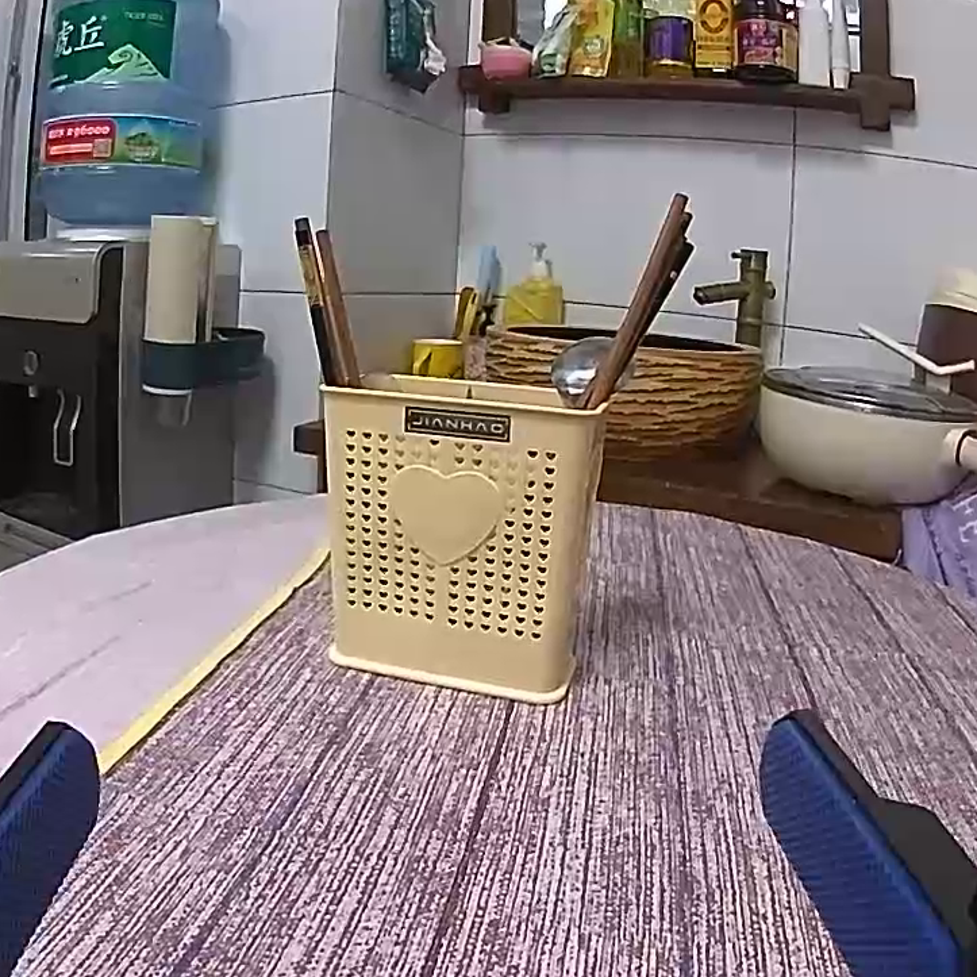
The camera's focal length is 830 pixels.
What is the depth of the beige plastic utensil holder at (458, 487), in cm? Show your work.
Actual span ≈ 13.4 cm
Edges: (330, 525), (587, 549)
Span in the image = sqrt((587 - 330)^2 + (549 - 525)^2) = 258 px
Distance = focal length * actual span / span in the image = 830 * 13.4 / 258 = 43.1 cm
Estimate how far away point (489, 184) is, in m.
1.430
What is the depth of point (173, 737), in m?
0.369
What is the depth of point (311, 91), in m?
1.105
